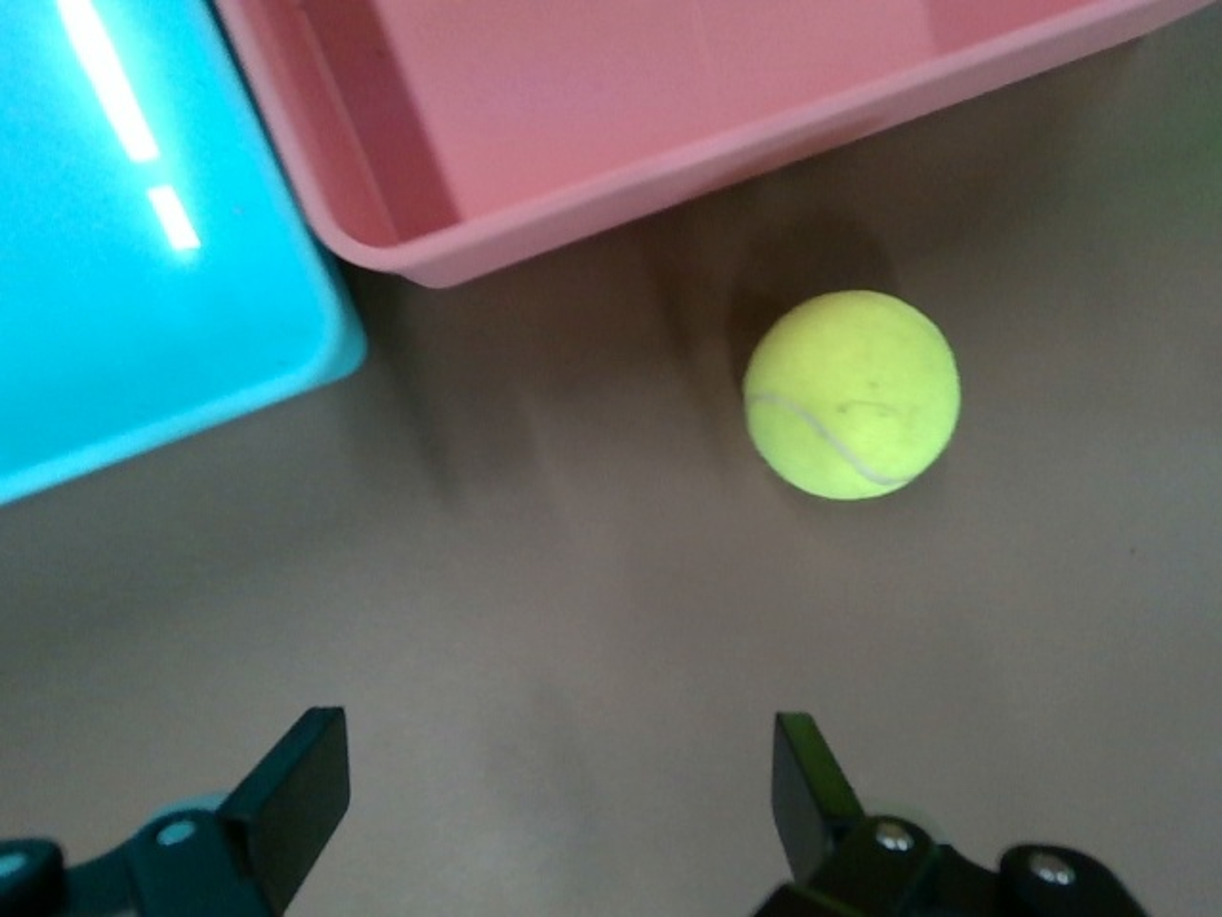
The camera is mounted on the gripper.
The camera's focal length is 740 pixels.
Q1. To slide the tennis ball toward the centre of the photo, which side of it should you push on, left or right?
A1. right

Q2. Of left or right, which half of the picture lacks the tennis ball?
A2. left

